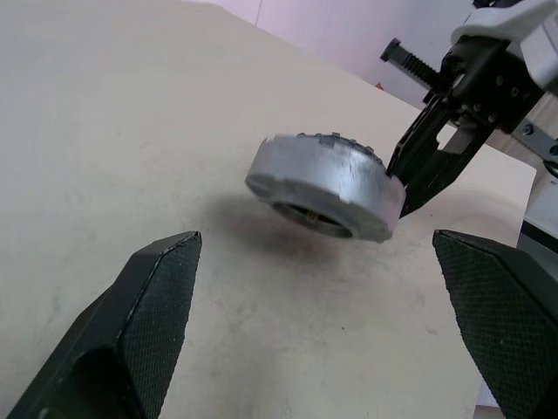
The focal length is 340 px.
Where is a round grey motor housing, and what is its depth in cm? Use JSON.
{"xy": [328, 182], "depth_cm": 16.7}
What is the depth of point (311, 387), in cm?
16.9
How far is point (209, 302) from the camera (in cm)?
18.8
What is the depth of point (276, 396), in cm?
16.1
